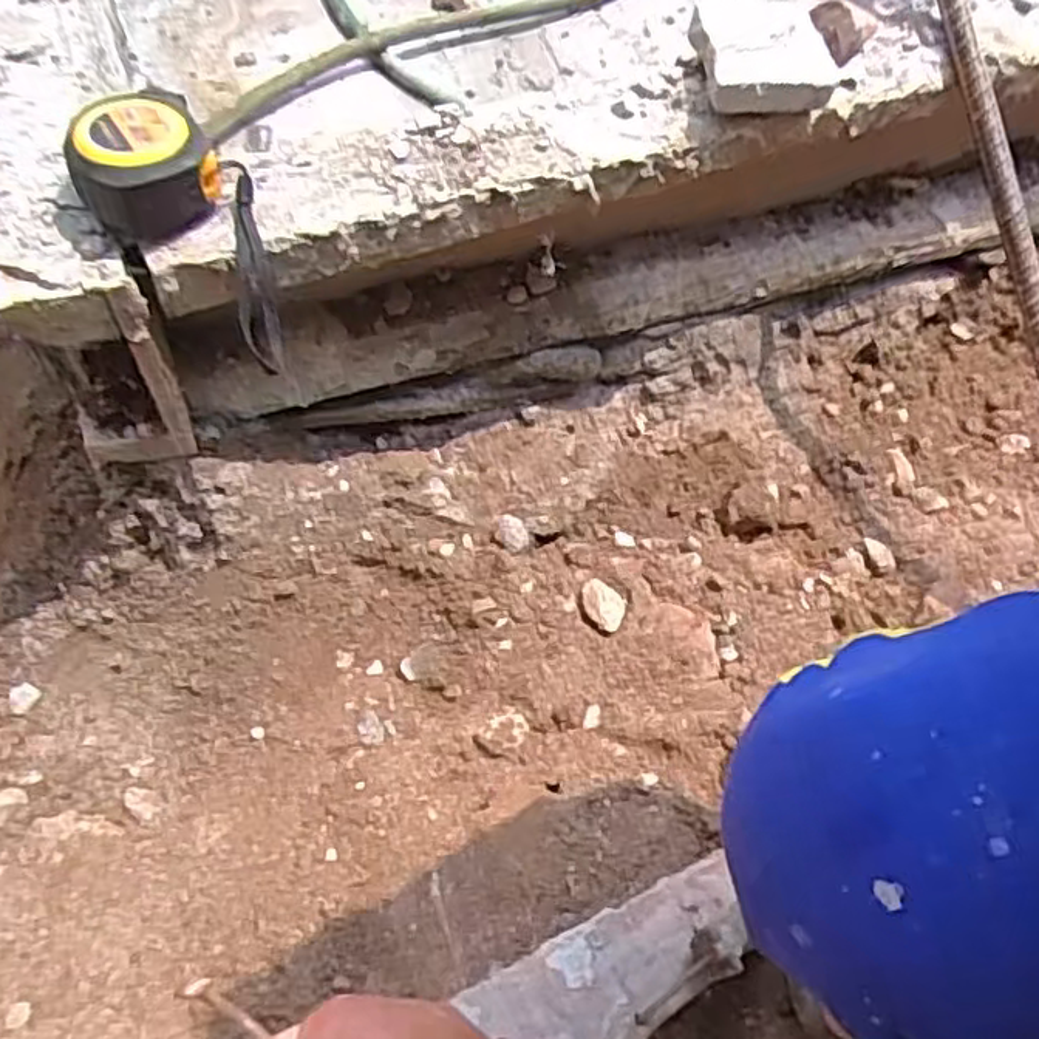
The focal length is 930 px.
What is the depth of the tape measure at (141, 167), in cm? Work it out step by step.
Endpoints: (142, 89), (142, 246)
True size ~ 8.9 cm
Size in the image = 246 - 89 = 157 px
Distance from the camera = focal length * true size / size in the image = 930 * 8.9 / 157 = 52.7 cm
